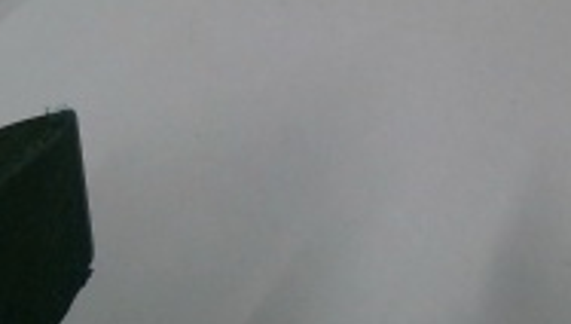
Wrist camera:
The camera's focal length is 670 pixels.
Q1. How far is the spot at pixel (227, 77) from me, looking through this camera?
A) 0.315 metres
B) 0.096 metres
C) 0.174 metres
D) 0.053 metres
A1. C

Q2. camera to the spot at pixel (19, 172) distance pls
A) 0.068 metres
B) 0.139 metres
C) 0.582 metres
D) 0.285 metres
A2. A

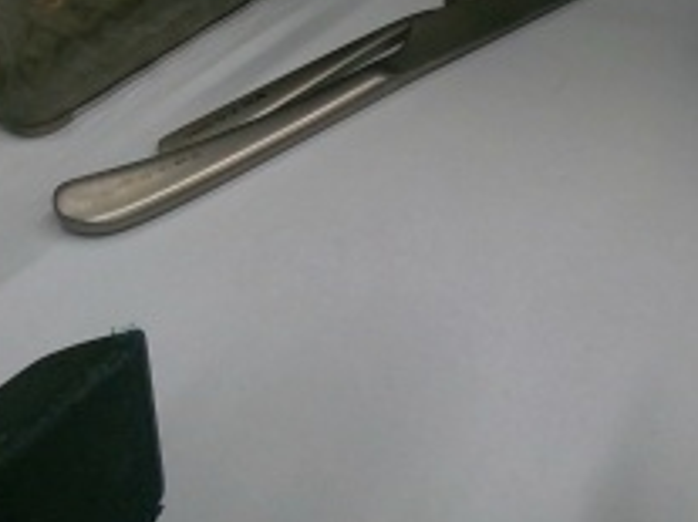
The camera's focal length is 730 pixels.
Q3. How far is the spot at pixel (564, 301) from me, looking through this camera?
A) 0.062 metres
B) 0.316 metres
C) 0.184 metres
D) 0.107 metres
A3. C

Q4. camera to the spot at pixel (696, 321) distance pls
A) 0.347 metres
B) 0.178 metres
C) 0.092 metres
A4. B

